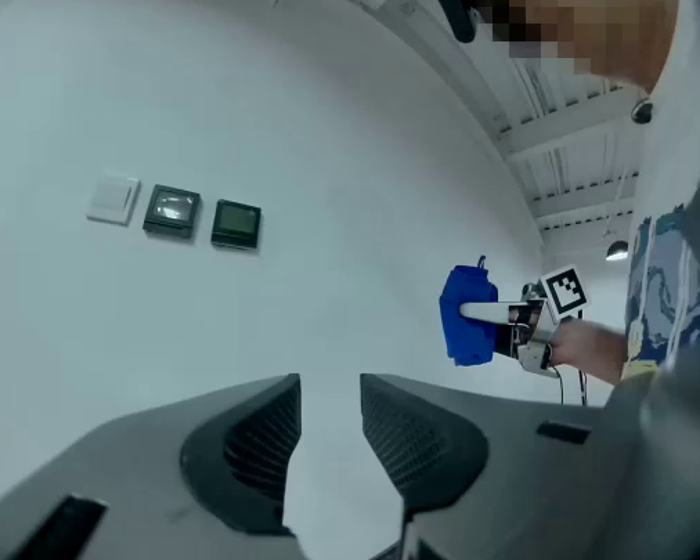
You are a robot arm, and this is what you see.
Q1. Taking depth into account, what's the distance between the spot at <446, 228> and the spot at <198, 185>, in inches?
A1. about 32.8 inches

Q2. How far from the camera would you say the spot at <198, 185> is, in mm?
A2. about 316 millimeters

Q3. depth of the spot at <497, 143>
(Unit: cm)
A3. about 179.5 centimeters

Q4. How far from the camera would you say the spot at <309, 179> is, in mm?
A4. about 464 millimeters

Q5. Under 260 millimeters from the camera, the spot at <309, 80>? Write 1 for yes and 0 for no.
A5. 0

